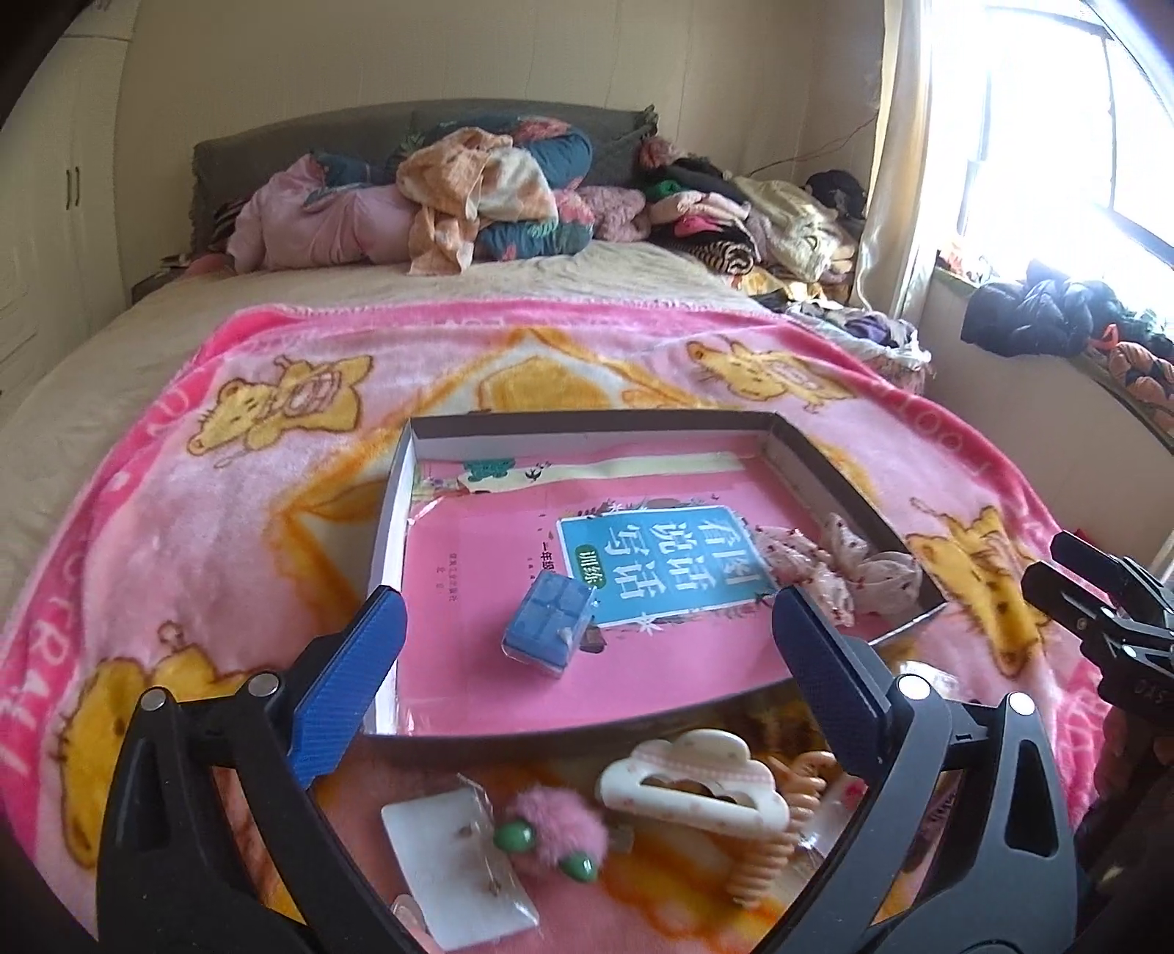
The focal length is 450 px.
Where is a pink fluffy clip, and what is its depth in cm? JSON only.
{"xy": [558, 823], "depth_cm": 11.7}
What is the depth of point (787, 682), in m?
0.16
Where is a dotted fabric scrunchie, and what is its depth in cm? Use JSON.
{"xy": [866, 566], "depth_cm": 22.4}
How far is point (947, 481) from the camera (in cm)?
37.3
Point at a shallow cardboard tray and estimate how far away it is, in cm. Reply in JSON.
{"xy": [389, 514], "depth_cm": 22.8}
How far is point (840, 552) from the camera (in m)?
0.24
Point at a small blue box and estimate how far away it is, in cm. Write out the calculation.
Pixel: (547, 624)
Endpoints: (519, 606), (583, 637)
Size in the image = sqrt((583 - 519)^2 + (637 - 606)^2) = 71 px
True size: about 3.2 cm
Depth = focal length * true size / size in the image = 450 * 3.2 / 71 = 20.3 cm
